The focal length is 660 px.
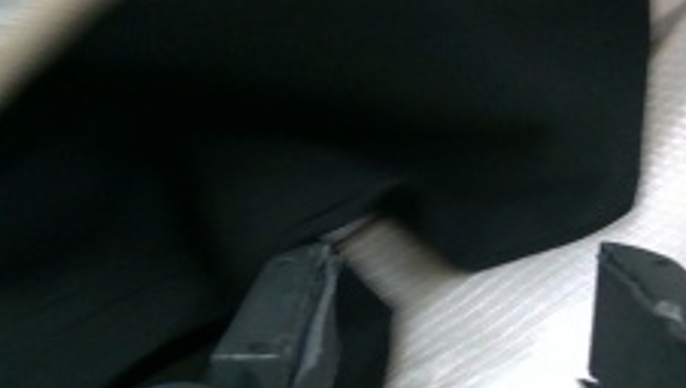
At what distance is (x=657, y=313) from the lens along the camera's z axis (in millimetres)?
75

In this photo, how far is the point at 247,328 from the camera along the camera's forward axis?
7.8cm

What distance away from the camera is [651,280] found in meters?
0.082

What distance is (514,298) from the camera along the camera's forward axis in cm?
15.6

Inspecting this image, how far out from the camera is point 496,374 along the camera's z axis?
5.83 inches

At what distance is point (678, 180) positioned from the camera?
0.177 metres

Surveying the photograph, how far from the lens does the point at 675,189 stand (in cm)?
17.5

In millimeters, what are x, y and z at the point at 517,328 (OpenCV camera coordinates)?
(42, 32, 153)

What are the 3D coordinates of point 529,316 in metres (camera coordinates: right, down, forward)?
(0.045, 0.030, 0.154)

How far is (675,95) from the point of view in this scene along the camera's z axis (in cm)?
18.4

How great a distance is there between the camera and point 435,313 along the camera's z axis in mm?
153
